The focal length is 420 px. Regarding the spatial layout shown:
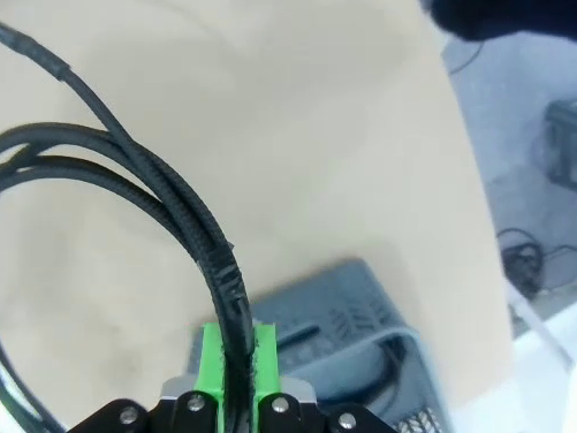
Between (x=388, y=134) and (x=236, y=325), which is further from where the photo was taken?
(x=388, y=134)

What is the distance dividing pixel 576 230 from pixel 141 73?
1.765 m

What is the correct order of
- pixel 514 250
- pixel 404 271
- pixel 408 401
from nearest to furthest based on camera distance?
pixel 404 271
pixel 408 401
pixel 514 250

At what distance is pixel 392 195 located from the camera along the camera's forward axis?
0.382 meters

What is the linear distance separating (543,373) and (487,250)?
4.650 feet

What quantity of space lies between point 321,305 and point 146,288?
17.3 cm

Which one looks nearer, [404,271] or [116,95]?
[116,95]

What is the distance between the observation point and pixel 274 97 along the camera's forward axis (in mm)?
335

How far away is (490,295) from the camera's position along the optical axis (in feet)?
1.471

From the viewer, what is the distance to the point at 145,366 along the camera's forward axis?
43.6cm

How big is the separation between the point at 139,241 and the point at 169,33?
18.8 centimetres

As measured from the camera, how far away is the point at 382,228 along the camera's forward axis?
0.395 meters

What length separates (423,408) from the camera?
510mm

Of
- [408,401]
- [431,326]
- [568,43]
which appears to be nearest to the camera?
[431,326]

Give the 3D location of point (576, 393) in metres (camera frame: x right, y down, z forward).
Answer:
(0.523, 0.307, 0.579)

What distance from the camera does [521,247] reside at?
4.782ft

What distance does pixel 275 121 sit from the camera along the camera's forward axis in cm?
34.3

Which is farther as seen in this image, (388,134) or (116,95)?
(388,134)

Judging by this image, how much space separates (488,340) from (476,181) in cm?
22.6

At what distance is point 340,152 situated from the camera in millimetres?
360

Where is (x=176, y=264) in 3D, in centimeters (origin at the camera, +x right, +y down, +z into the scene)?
(-10.6, 4.5, 38.8)

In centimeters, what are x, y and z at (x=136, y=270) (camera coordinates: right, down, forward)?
(-14.6, 5.1, 38.4)

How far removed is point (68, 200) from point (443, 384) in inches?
19.64
